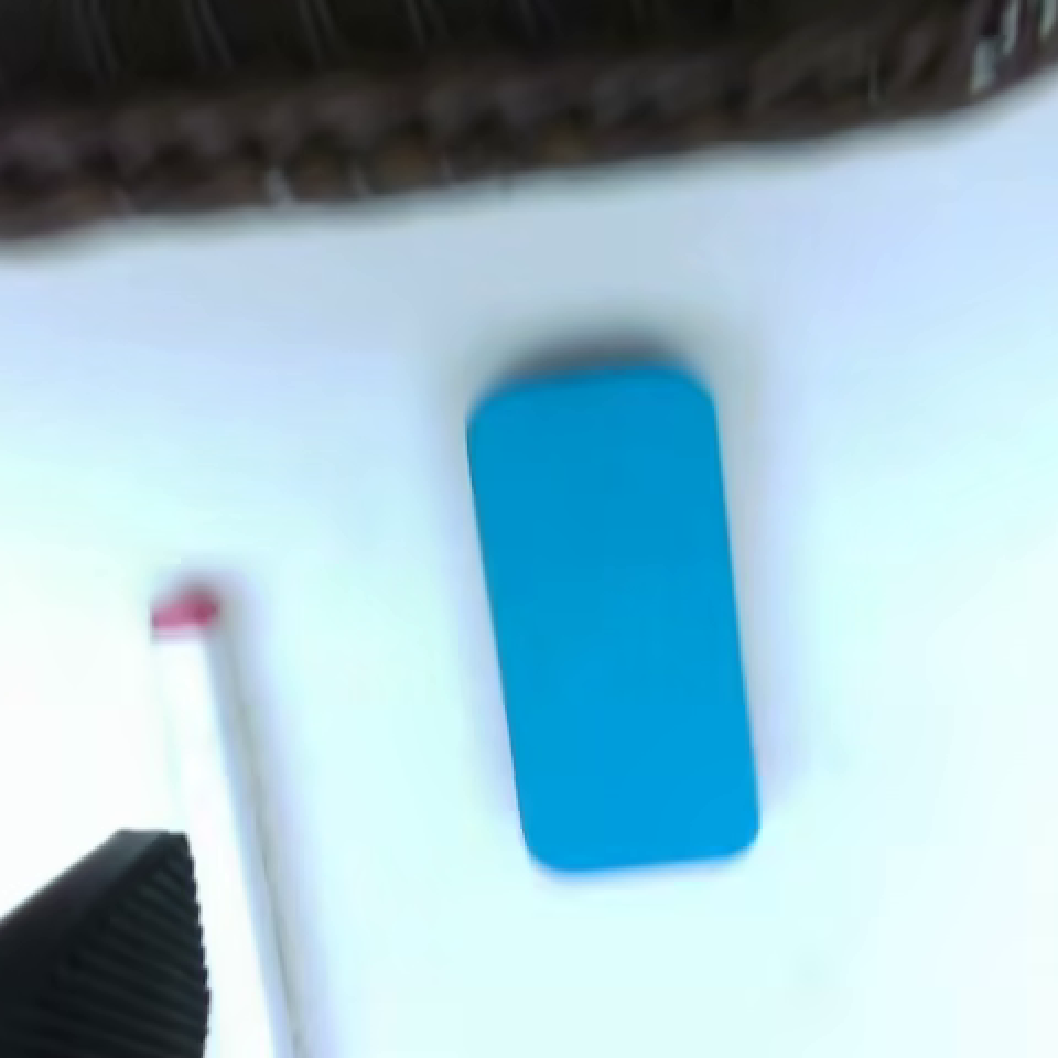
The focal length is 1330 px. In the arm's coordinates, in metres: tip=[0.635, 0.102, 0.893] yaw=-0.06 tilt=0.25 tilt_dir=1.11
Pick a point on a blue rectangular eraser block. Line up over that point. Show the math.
Blue rectangular eraser block: pixel (609, 624)
Going straight down, the gripper lands at: (559, 566)
Gap right in the picture ≈ 0.010 m
Gap up in the picture ≈ -0.012 m
Picture right, in the arm's axes = (cos(yaw), sin(yaw)) = (cos(-0.06), sin(-0.06)) = (0.998, -0.060)
Picture up, in the arm's axes = (-sin(yaw), cos(yaw)) = (0.060, 0.998)
Move = gap right · picture right + gap up · picture up = 0.010 · (0.998, -0.060) + (-0.012) · (0.060, 0.998) = (0.009, -0.013) m
Goal = tip + move = (0.635, 0.102) + (0.009, -0.013) = (0.644, 0.089) m
Length of the move = √(0.009² + (-0.013)²) = 0.016 m
Already lined up (within 0.02 m)? 0.016 < 0.02, so yes
